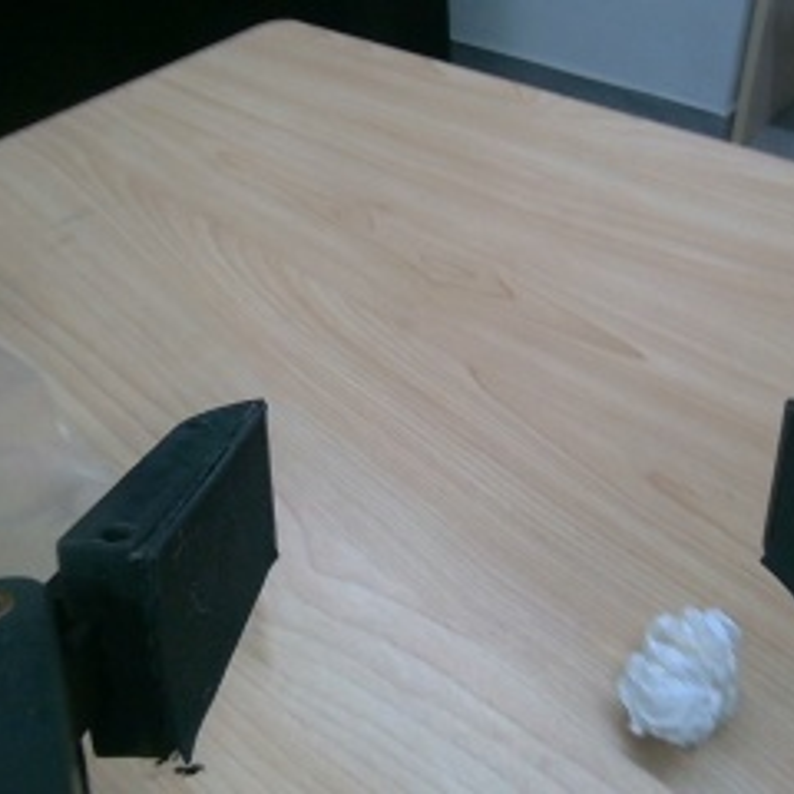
**Is the small white wad's width under 1cm? True or false?**
False.

**How far away does the small white wad sit from the point where this was shot (cm)? Number only.**
19.3

